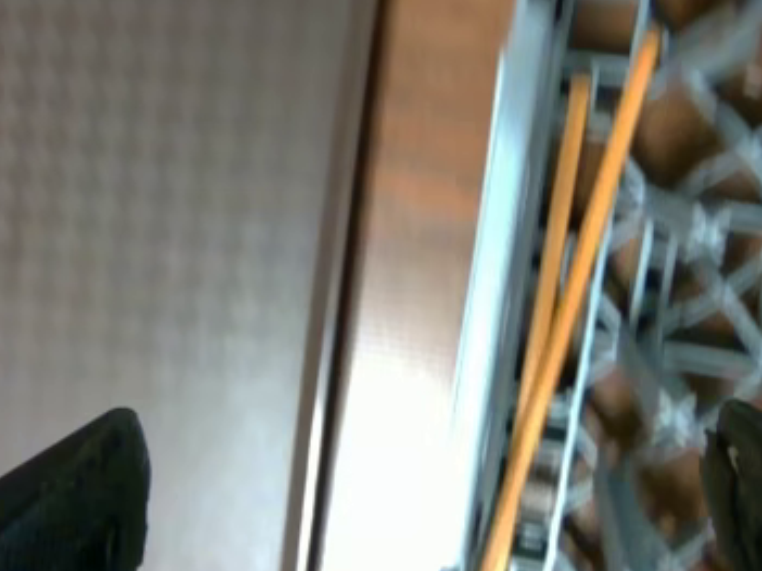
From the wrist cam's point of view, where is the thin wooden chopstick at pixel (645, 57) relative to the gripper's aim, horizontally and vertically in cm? Right by 8.3 cm / up by 1.5 cm.
